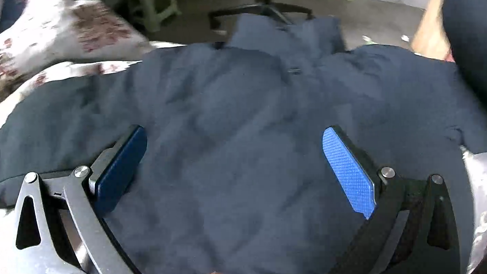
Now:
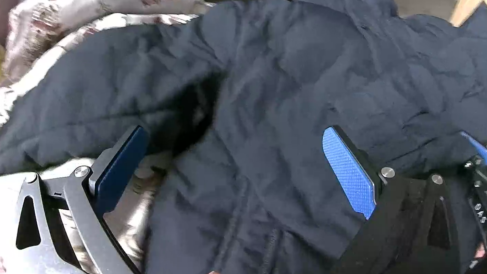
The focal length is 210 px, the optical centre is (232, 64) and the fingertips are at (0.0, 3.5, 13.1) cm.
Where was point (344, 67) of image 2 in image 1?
[261, 125]
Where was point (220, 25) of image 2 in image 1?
[146, 79]
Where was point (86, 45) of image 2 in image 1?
[35, 96]
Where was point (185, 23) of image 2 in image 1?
[122, 72]
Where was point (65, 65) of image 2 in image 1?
[21, 113]
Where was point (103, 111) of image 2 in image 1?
[48, 164]
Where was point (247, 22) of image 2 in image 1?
[171, 75]
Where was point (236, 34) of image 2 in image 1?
[158, 89]
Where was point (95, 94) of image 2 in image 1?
[41, 148]
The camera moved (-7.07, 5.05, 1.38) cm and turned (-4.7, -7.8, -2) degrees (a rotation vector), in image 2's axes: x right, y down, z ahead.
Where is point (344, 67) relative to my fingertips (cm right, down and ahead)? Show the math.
In image 1: (261, 125)
Lens distortion: too large to triangulate
Depth by eye ≈ 23.4 cm
Right of the camera ≈ 13.9 cm
Down from the camera ≈ 0.3 cm
From the fingertips = (right, down, depth) - fingertips = (13.9, 0.3, 23.4) - (0.0, 3.5, 13.1) = (13.9, -3.2, 10.3) cm
Would closing now pinch that exact spot? no
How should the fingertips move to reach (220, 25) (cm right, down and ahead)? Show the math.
In image 1: (146, 79)
Lens distortion: too large to triangulate
Depth by eye ≈ 31.6 cm
Right of the camera = (x - centre x) · depth / focal length = (220 - 232) · 31.6 / 210 = -1.8 cm
Down from the camera = (y - centre y) · depth / focal length = (25 - 64) · 31.6 / 210 = -5.9 cm
From the fingertips = (right, down, depth) - fingertips = (-1.8, -5.9, 31.6) - (0.0, 3.5, 13.1) = (-1.8, -9.4, 18.5) cm
Would closing now pinch that exact spot? no
